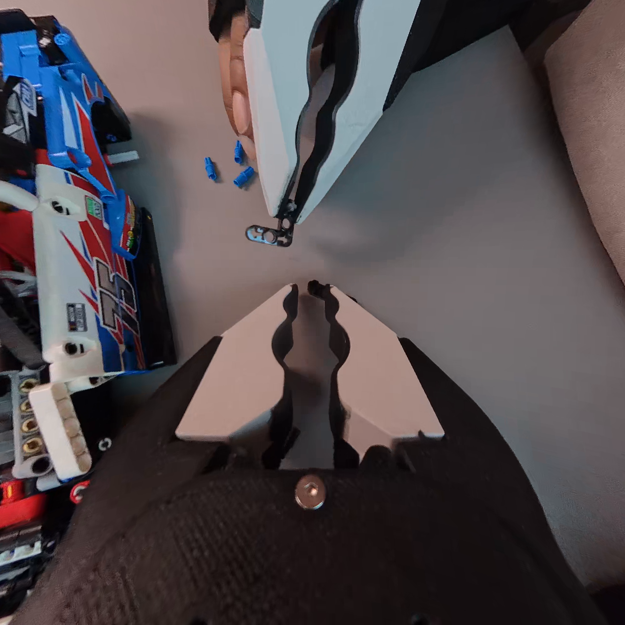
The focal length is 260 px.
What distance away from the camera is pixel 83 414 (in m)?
0.12

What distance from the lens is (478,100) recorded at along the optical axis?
0.19 meters

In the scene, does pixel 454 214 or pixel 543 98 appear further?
pixel 543 98

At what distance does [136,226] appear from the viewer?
0.15m

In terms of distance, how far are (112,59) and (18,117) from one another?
0.12 metres

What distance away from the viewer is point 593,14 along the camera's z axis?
0.15 meters

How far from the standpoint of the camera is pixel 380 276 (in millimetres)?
164

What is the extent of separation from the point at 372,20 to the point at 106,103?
15.2cm

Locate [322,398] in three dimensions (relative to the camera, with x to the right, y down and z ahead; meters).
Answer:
(0.005, 0.049, 0.148)

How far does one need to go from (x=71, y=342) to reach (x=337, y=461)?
0.442ft

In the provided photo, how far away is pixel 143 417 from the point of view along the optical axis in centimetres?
6.7

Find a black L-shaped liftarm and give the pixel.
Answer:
(269,235)

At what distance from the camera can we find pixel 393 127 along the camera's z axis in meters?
0.18

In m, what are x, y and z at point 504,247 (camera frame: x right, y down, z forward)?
(0.125, -0.042, 0.170)

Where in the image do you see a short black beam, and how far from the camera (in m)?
[316, 288], 0.156 m

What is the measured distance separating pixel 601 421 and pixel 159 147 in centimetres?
32.0

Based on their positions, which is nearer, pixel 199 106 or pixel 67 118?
pixel 67 118

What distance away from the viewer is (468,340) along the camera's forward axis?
15.8cm

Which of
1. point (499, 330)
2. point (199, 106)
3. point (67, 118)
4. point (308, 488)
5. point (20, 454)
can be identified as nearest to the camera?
point (308, 488)
